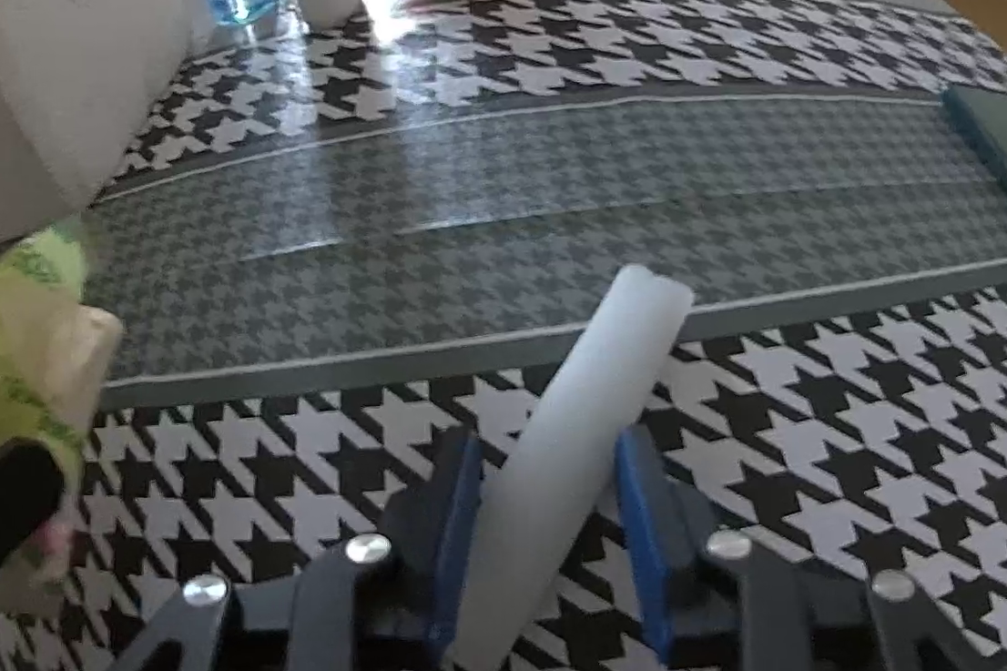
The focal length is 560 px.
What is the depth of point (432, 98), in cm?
22.4
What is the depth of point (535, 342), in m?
0.151
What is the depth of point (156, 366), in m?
0.148
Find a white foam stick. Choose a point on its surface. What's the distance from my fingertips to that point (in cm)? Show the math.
Where the fingertips would meet: at (549, 454), depth ≈ 12.9 cm
White foam stick: at (536, 503), depth ≈ 11.6 cm
Ahead = object depth − fingertip depth = 11.6 − 12.9 = -1.3 cm
Right of the fingertips ≈ -0.3 cm
Down from the fingertips ≈ 0.8 cm
Total distance = √(ahead² + right² + down²) = √((-1.3)² + (-0.3)² + 0.8²) = 1.6 cm
